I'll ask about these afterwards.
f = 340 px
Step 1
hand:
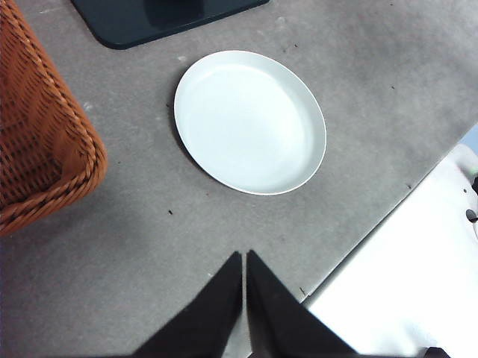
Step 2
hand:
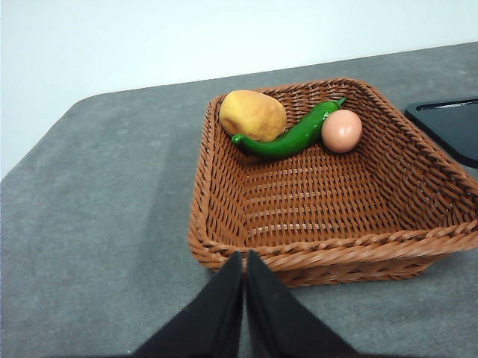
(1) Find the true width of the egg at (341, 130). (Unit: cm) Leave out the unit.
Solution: 4.2
